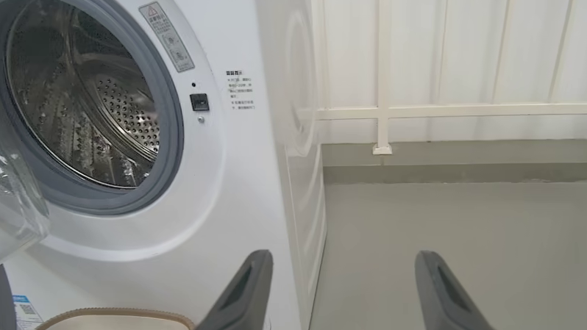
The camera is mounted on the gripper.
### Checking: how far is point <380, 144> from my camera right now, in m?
It's 1.336 meters away.

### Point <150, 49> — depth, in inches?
Maybe 18.7 inches.

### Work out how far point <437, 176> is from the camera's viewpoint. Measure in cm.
Its depth is about 125.3 centimeters.

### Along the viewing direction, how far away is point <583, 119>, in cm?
127.7 centimeters from the camera.

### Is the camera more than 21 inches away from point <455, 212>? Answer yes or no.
Yes.

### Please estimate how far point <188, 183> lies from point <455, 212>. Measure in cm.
Best guess: 81.5 centimeters.

